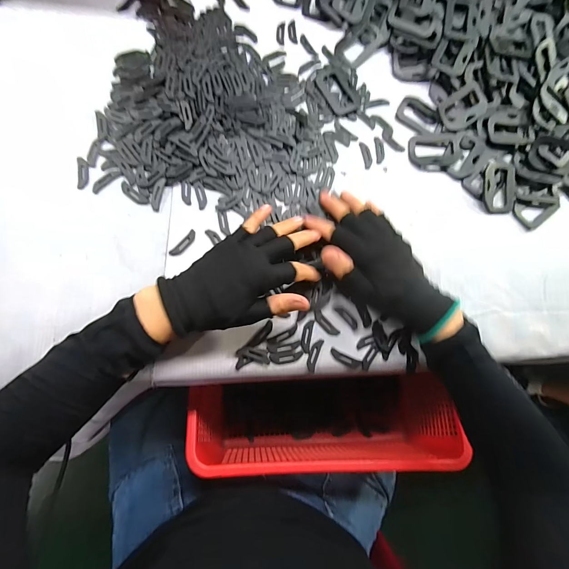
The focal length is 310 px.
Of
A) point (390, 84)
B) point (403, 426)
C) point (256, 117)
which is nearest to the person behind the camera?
point (256, 117)

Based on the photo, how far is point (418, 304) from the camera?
29.3 centimetres

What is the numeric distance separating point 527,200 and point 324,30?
33.9cm

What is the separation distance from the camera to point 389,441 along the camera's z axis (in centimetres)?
47.1

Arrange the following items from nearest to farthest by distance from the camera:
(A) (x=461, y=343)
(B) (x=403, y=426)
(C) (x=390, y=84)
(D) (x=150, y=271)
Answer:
(A) (x=461, y=343) → (D) (x=150, y=271) → (C) (x=390, y=84) → (B) (x=403, y=426)

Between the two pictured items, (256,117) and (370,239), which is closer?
(370,239)

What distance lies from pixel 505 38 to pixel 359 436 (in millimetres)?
581

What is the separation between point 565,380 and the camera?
989 millimetres

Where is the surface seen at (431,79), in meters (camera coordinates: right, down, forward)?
(0.194, -0.270, 0.406)

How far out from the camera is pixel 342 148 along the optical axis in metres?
0.372

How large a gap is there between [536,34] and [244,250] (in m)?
0.479

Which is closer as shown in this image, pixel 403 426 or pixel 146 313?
pixel 146 313

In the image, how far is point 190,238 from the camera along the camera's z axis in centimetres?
32.8

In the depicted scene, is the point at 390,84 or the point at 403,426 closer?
the point at 390,84

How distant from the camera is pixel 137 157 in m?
0.333

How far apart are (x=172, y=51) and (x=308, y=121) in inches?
7.03

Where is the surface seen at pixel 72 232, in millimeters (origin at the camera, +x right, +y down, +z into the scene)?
(-218, -54, 317)

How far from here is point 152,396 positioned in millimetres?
444

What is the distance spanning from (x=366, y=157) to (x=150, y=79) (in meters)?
0.267

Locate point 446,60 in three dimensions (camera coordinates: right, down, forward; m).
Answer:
(0.208, -0.288, 0.395)

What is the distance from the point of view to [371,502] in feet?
1.463

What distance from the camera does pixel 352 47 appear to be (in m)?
0.397

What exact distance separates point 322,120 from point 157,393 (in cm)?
42.8
